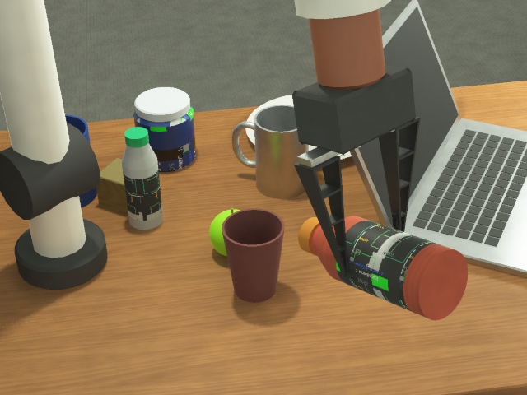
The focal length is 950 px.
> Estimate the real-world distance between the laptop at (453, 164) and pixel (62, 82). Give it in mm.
About 2185 mm.
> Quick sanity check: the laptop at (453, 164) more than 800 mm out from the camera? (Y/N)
Y.
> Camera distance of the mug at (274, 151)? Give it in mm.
About 1274 mm.
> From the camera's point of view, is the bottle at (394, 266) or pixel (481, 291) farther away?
Pixel (481, 291).
